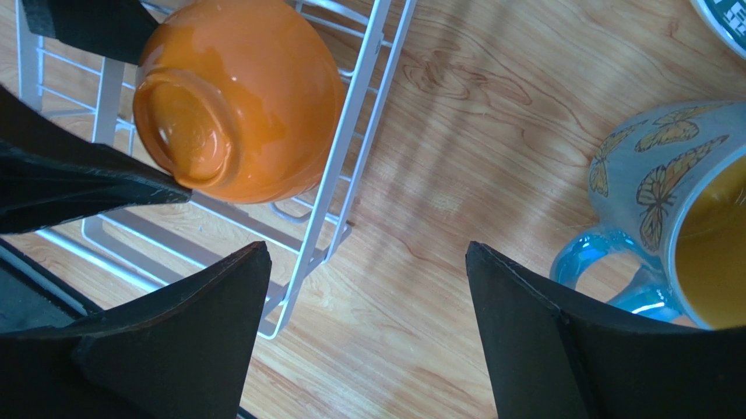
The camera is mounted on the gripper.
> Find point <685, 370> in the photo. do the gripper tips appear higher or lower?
The gripper tips are higher in the photo.
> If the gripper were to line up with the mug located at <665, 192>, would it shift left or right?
Hmm, right.
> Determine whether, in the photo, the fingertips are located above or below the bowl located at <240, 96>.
In the photo, the fingertips are below the bowl located at <240, 96>.
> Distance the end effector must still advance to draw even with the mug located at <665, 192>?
Around 8 mm to go.
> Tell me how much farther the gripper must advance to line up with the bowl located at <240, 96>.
Estimated 57 mm.
